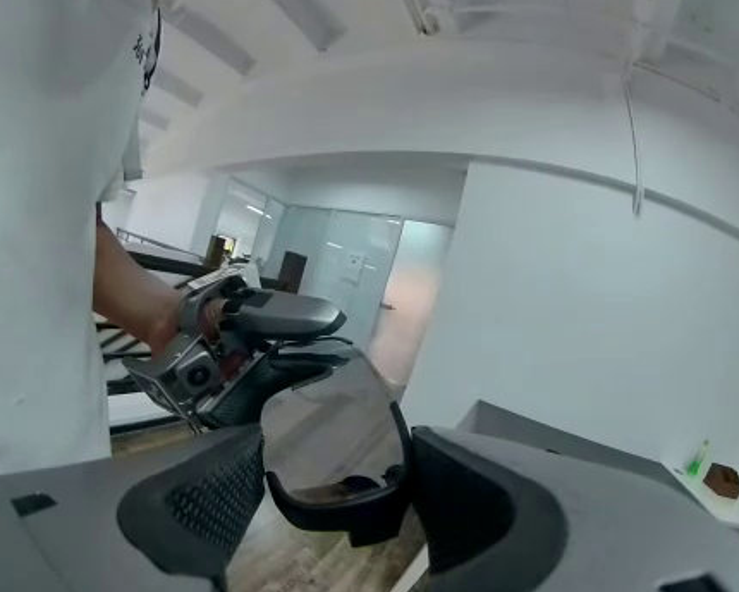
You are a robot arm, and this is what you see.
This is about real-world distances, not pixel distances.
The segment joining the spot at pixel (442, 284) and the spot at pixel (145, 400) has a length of 7 ft.
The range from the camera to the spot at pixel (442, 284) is 5 ft.
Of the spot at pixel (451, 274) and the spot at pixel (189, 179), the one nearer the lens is the spot at pixel (451, 274).
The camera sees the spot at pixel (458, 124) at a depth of 5 ft.
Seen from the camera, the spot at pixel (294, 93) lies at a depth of 7 ft.
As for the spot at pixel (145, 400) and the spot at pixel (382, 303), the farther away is the spot at pixel (382, 303).
